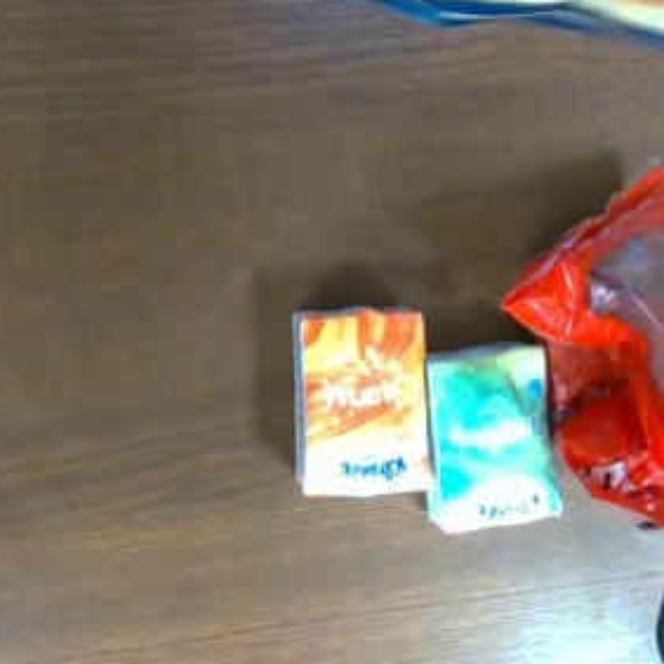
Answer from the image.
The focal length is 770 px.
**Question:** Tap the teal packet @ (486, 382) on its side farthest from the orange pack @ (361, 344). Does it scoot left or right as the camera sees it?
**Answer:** left

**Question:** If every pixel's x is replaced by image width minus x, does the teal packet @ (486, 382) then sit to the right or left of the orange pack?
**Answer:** left

